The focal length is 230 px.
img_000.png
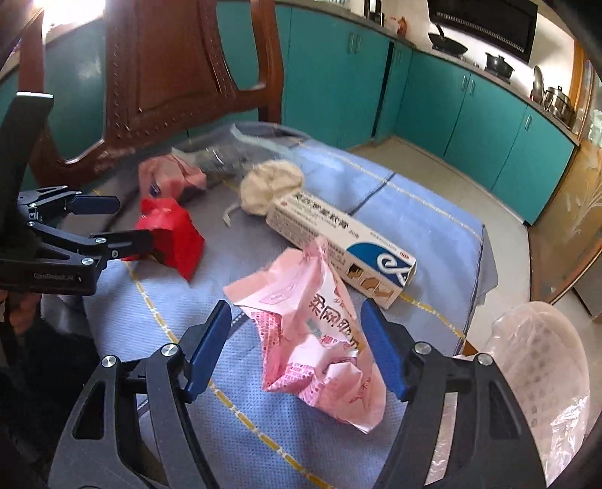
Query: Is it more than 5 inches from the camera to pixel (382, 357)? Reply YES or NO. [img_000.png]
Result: NO
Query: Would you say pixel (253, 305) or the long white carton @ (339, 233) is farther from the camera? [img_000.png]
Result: the long white carton @ (339, 233)
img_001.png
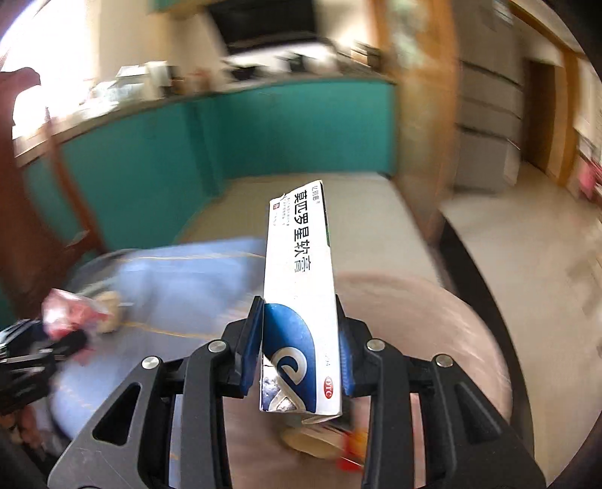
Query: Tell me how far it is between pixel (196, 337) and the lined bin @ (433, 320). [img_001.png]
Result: about 10.8 inches
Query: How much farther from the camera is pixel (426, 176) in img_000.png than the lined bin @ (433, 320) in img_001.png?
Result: 38.4 inches
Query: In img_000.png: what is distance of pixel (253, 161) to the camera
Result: about 8.6 inches
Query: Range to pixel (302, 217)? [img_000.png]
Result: about 7.6 inches
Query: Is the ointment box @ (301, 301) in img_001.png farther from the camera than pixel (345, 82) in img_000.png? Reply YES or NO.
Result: NO
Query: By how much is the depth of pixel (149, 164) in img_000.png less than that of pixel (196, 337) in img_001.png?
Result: 1.5 inches
